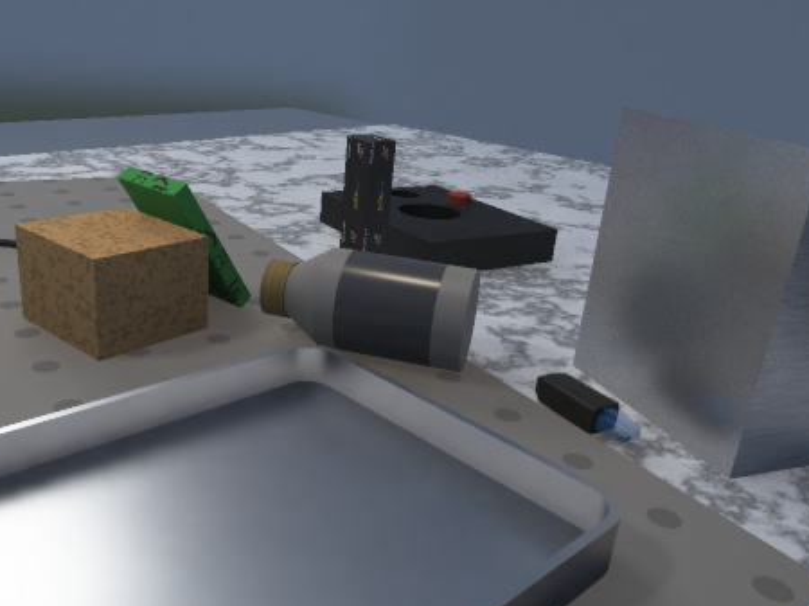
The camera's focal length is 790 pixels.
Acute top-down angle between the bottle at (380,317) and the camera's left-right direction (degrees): 13
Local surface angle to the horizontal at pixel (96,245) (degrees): 0
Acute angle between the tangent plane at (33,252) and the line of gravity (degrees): 0
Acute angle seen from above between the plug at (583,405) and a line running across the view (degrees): 57
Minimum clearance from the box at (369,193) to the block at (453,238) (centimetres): 4
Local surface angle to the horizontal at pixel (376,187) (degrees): 90
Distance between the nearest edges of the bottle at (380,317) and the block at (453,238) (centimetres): 11
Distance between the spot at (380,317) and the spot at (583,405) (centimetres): 10
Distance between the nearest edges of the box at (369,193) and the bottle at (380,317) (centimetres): 7
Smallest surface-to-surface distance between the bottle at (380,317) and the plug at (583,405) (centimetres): 4
